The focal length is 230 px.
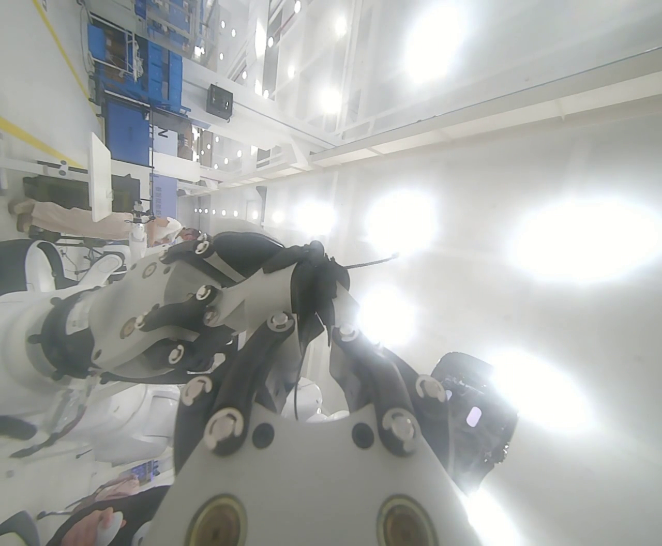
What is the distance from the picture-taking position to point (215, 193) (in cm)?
688.5

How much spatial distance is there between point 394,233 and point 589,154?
2.395 meters

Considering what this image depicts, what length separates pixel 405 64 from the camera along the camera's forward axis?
4063 millimetres

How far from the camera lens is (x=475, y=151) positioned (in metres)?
3.340

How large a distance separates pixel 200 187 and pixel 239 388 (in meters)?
7.614

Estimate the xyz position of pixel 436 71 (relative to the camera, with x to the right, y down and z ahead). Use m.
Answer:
(1.879, -3.166, 3.662)

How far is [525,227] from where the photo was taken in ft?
9.258

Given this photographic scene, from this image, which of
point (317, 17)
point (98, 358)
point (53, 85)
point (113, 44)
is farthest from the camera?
point (317, 17)

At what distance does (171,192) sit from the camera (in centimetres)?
573.6

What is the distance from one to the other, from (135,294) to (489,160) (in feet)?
13.905

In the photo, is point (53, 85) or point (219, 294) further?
point (53, 85)

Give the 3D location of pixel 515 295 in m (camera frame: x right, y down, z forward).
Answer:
(2.418, 0.298, 2.825)

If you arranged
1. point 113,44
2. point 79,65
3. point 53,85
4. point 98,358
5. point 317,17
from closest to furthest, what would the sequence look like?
point 98,358 < point 53,85 < point 79,65 < point 113,44 < point 317,17

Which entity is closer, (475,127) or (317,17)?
(475,127)

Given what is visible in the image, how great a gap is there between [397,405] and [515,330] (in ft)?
12.107

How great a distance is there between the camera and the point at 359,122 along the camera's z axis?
4962 mm

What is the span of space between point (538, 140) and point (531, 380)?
2.883 meters

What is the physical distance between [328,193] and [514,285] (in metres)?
4.152

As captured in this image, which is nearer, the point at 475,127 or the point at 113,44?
the point at 475,127

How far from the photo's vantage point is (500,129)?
3.158 metres

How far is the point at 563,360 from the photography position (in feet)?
8.138

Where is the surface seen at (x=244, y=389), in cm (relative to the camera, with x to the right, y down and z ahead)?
(-2.3, 3.7, 7.1)

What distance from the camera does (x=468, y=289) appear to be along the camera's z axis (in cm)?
322.4
